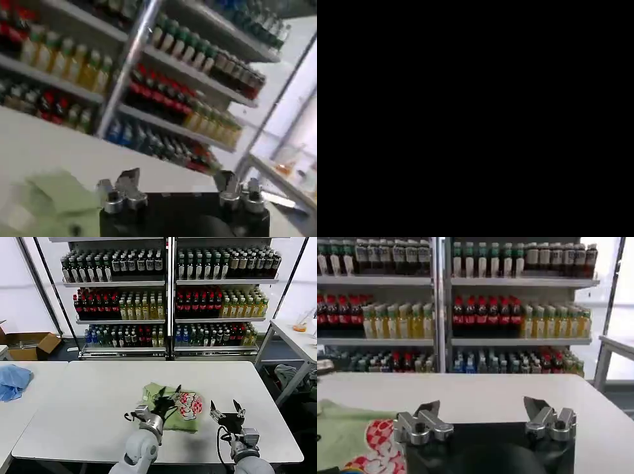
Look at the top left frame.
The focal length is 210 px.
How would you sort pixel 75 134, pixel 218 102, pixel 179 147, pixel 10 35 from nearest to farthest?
pixel 75 134 → pixel 10 35 → pixel 179 147 → pixel 218 102

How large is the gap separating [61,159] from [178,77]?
1320 mm

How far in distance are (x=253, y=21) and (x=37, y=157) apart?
1.445 m

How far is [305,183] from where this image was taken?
45.84 inches

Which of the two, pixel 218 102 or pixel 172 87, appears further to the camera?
pixel 218 102

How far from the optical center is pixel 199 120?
141.4cm

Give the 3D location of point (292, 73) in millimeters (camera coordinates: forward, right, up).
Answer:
(1366, 881, 294)

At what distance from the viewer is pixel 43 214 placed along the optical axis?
0.260 m

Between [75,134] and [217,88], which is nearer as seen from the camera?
[75,134]

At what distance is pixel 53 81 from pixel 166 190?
0.926 metres

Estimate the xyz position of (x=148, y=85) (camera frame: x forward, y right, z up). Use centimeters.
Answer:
(127.5, -5.6, 19.3)

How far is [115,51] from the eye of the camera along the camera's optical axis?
143.1 centimetres

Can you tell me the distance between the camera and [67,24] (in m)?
1.323

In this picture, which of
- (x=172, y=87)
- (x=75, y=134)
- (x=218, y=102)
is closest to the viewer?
(x=75, y=134)

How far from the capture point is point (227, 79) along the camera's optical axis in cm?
144.6

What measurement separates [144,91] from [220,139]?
652 millimetres

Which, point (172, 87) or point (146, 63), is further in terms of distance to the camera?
point (146, 63)

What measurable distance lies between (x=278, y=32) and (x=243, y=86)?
425 mm

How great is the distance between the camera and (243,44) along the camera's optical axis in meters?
1.418

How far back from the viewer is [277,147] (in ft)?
8.254

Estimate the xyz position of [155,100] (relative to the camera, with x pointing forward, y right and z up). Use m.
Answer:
(1.304, -0.015, 0.112)

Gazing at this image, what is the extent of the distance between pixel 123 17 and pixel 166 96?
20.06 inches

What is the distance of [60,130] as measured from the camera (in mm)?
477
